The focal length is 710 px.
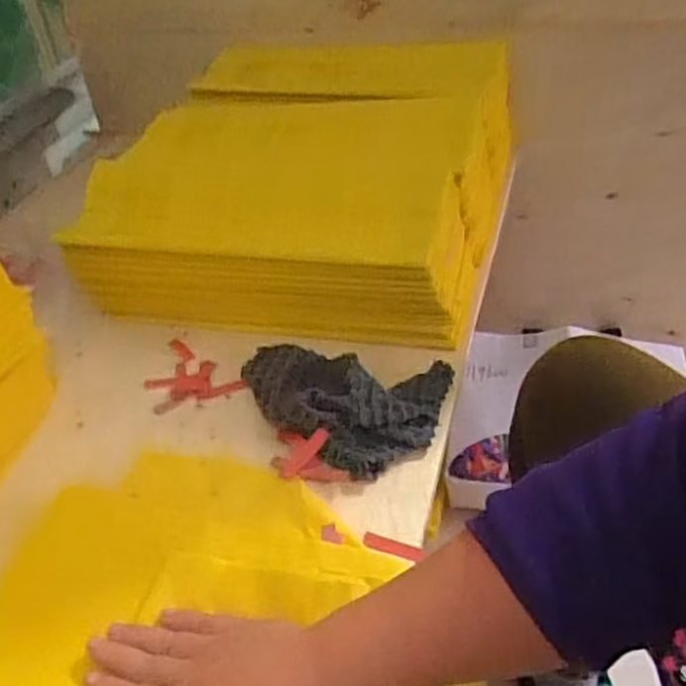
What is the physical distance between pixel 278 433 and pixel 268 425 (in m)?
0.014

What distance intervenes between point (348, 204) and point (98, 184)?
0.277 meters

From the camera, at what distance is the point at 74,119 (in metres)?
1.125

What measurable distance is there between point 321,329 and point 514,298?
19.05 inches

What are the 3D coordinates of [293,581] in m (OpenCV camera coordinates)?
(-0.031, 0.150, 0.445)

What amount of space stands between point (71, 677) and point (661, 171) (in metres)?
0.876

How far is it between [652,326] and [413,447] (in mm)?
640

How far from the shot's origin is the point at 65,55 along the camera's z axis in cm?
105.1

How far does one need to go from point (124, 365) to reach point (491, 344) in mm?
575

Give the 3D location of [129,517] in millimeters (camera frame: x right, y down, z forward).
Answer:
(-156, 128, 517)

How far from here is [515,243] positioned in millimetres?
1024

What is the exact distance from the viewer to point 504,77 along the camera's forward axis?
2.964 ft

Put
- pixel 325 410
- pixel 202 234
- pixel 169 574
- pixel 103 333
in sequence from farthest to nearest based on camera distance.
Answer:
1. pixel 202 234
2. pixel 103 333
3. pixel 325 410
4. pixel 169 574

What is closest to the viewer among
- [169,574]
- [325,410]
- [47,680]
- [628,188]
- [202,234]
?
[47,680]

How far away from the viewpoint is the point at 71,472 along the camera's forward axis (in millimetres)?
573

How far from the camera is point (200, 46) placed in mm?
1188

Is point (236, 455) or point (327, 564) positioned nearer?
point (327, 564)

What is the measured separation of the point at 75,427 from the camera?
24.45 inches

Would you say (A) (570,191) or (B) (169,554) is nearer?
(B) (169,554)

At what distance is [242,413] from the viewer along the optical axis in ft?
1.988

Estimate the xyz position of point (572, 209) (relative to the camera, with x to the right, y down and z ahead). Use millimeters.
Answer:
(319, -185, 983)

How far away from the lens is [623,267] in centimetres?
100.9

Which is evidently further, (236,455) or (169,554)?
(236,455)
